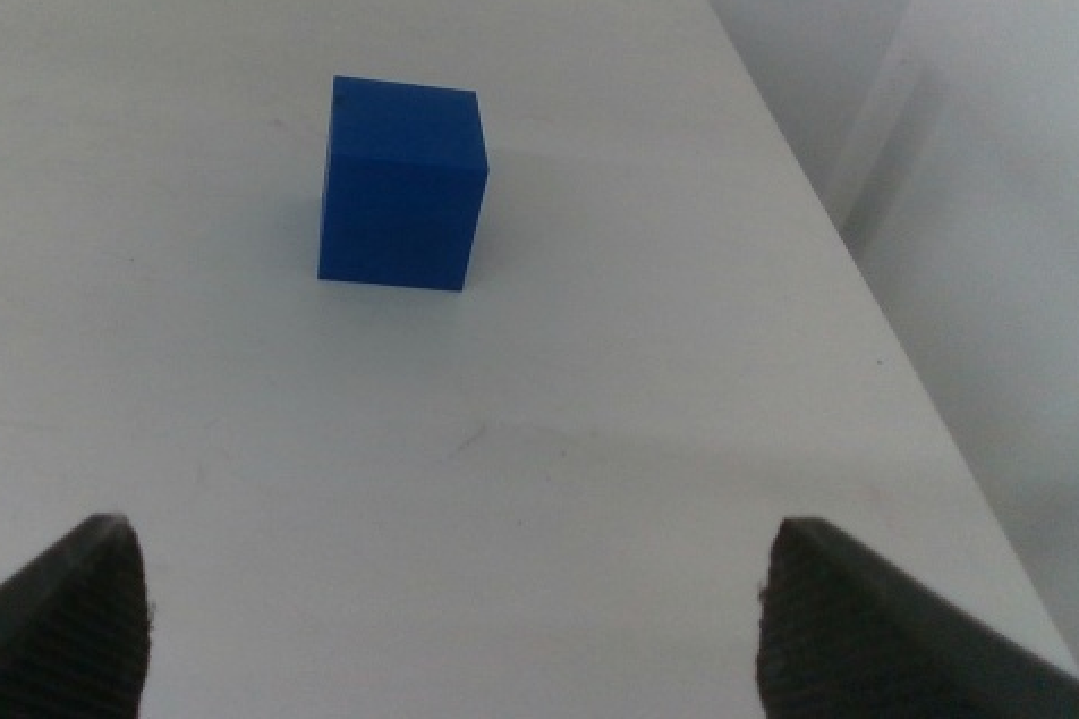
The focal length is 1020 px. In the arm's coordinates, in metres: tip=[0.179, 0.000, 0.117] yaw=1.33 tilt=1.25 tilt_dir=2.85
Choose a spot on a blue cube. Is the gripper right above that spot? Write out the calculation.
Blue cube: pixel (404, 189)
Spot straight below the gripper: below the picture
Offset right in the picture ~ 0.004 m
Offset up in the picture ~ 0.209 m
Picture right, in the arm's axes = (cos(yaw), sin(yaw)) = (cos(1.33), sin(1.33)) = (0.238, 0.971)
Picture up, in the arm's axes = (-sin(yaw), cos(yaw)) = (-0.971, 0.238)
Move = offset right * picture right + offset up * picture up = 0.004 * (0.238, 0.971) + 0.209 * (-0.971, 0.238) = (-0.202, 0.054) m
Goal = tip + move = (0.179, 0.000) + (-0.202, 0.054) = (-0.023, 0.054) m
Length of the move = sqrt((-0.202)**2 + 0.054**2) = 0.209 m
Lined up (within 0.02 m)? 0.209 >= 0.02, so no
